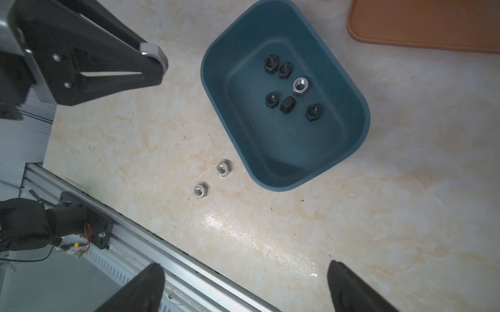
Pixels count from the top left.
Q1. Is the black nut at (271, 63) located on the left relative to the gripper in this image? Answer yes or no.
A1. no

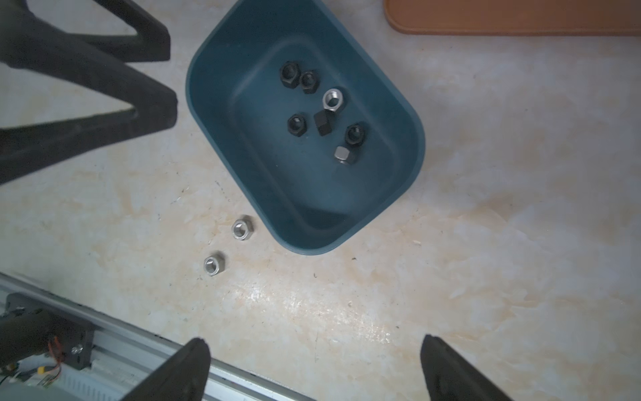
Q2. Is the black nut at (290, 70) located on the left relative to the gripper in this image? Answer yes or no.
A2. yes

